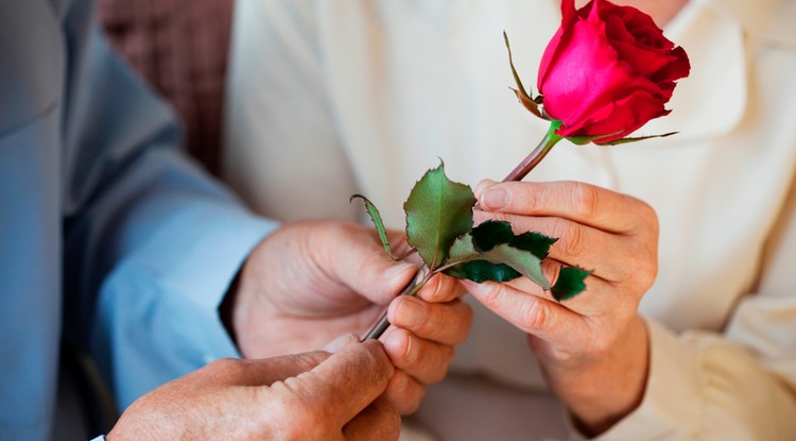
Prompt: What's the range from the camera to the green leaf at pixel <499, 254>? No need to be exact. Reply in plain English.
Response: I'd say 53 cm.

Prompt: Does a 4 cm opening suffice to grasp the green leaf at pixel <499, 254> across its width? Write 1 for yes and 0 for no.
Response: 1

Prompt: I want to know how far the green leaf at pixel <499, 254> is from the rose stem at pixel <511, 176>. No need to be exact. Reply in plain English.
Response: That's roughly 5 cm.

